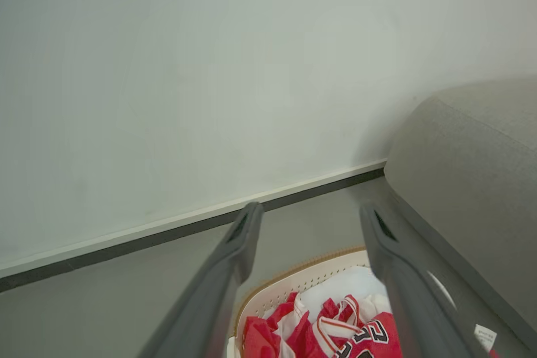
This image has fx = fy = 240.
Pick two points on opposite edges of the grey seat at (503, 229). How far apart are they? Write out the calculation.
Actual size ≈ 45.3 cm
Opposite edges: (503, 80), (503, 318)
Apparent size = 318 - 80 = 238 px
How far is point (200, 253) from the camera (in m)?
0.550
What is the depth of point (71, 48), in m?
0.297
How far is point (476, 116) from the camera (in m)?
0.416
